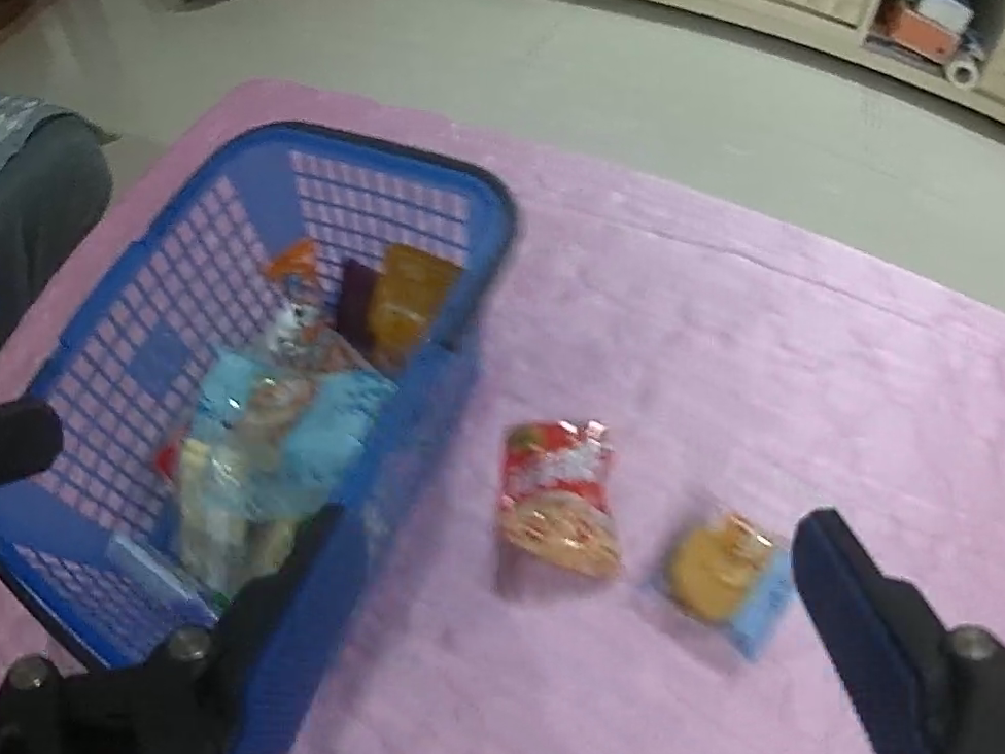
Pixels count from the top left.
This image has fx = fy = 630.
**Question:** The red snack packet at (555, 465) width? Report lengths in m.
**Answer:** It measures about 0.055 m.

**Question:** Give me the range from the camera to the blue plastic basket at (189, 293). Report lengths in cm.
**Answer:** It's roughly 27.9 cm from the lens.

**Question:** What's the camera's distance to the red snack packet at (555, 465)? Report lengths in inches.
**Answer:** 12.5 in, roughly.

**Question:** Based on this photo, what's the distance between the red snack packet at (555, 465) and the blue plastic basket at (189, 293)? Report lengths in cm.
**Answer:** 21.3 cm or so.

